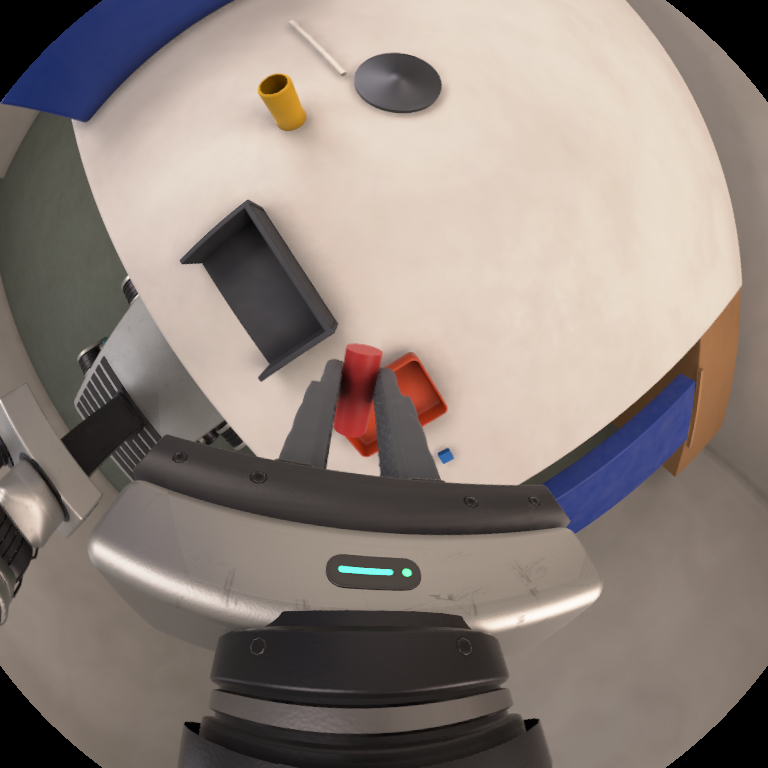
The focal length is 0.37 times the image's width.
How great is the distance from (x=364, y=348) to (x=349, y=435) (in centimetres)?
6.4

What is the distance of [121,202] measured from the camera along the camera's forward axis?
0.263 meters

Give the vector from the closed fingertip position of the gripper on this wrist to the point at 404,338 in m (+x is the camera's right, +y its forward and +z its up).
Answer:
(0.047, 0.191, 0.060)

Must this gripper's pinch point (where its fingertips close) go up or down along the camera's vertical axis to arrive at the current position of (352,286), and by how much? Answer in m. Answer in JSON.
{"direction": "up", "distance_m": 0.126}

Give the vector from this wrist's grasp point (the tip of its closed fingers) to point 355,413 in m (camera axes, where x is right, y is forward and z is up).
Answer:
(-0.002, -0.006, -0.024)

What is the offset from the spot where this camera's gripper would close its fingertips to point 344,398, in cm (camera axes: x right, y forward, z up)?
(-0.9, -0.8, -1.4)

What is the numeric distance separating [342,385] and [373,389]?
2.2cm

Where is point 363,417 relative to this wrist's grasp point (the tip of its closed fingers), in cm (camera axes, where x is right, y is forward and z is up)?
(0.4, -0.1, -2.8)

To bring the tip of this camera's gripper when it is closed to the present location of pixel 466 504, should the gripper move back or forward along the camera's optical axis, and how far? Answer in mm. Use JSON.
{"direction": "back", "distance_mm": 134}

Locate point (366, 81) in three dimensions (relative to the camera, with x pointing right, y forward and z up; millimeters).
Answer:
(-24, 235, 415)

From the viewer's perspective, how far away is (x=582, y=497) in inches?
19.62

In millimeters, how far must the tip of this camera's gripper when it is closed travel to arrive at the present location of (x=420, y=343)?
215

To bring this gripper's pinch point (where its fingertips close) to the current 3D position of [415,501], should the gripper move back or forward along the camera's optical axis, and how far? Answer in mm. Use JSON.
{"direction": "back", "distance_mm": 136}

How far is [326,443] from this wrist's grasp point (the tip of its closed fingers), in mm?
104

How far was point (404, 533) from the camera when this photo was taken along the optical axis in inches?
2.47

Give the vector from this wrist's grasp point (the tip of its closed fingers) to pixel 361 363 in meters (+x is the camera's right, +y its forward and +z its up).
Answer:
(0.004, -0.020, 0.010)

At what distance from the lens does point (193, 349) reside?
0.378m

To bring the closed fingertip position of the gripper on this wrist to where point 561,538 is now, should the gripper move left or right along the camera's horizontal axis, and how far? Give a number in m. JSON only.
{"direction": "right", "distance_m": 0.069}

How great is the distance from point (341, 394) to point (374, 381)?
2.5 cm

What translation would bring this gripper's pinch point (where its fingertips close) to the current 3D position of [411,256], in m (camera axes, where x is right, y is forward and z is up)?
(0.055, 0.147, 0.166)
